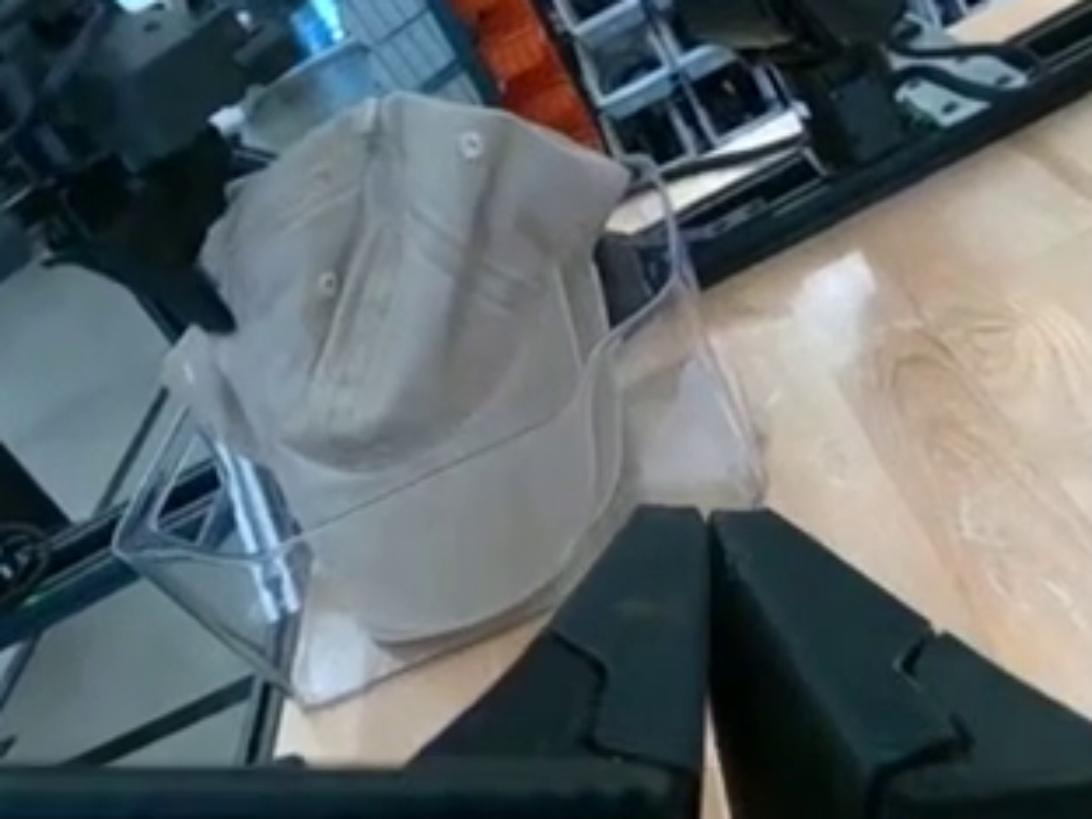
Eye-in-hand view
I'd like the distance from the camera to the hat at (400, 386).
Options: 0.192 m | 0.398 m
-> 0.398 m
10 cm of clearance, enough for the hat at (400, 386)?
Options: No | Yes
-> No
